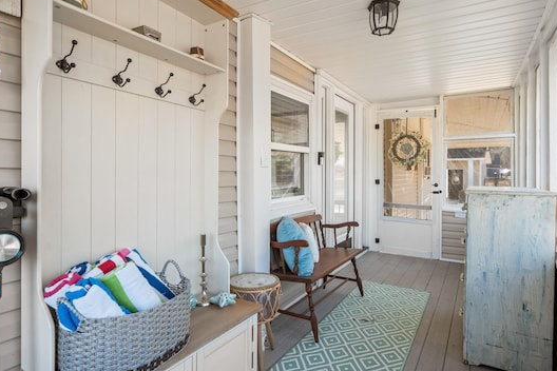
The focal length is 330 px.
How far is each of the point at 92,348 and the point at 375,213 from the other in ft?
14.9

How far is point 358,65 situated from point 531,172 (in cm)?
205

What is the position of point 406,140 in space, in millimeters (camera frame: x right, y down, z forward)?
(1951, -683, 4880)

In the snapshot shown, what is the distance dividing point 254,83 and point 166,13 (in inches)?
29.6

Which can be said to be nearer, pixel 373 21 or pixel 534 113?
pixel 373 21

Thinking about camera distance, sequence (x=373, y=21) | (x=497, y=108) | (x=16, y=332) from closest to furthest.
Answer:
(x=16, y=332), (x=373, y=21), (x=497, y=108)

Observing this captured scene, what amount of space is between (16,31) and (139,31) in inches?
19.5

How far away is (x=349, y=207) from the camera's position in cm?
456

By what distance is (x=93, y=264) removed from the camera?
1.61 metres

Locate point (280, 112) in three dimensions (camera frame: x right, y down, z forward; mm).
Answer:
(20, -671, 2993)

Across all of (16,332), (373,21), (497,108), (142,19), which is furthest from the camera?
(497,108)

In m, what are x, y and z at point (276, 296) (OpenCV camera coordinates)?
(-0.01, 0.75, 2.25)

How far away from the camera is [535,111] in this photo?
9.78ft

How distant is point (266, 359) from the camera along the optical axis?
90.0 inches

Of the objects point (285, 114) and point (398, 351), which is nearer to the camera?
point (398, 351)

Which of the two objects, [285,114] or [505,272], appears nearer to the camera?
[505,272]

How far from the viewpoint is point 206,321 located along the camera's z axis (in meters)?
1.75

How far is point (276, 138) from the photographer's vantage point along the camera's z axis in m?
2.96

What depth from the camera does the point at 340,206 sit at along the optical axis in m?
4.42

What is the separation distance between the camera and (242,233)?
2523 mm

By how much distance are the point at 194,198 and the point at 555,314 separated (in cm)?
229

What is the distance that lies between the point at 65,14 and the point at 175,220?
114 cm

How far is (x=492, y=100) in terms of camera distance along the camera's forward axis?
14.1 ft
